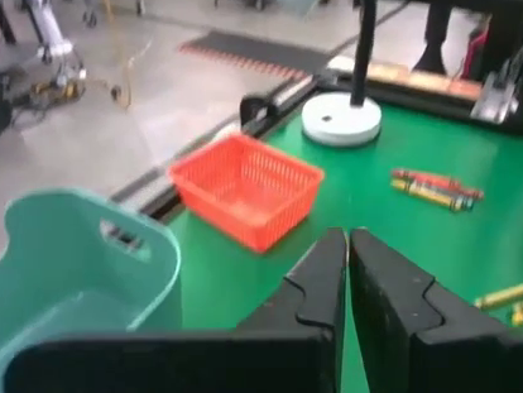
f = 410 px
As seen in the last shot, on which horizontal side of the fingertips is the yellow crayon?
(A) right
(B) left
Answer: (A) right
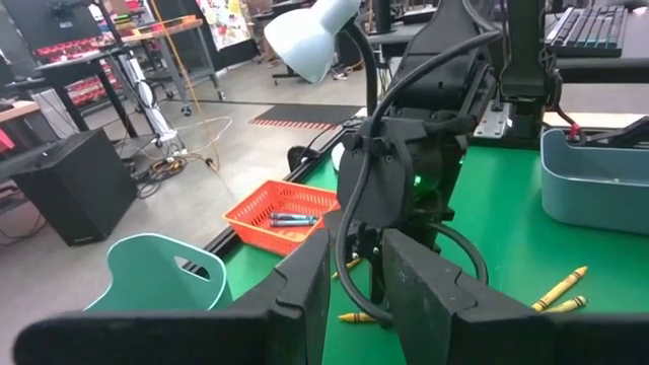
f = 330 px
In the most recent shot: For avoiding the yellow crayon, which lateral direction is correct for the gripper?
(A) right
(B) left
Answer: (B) left
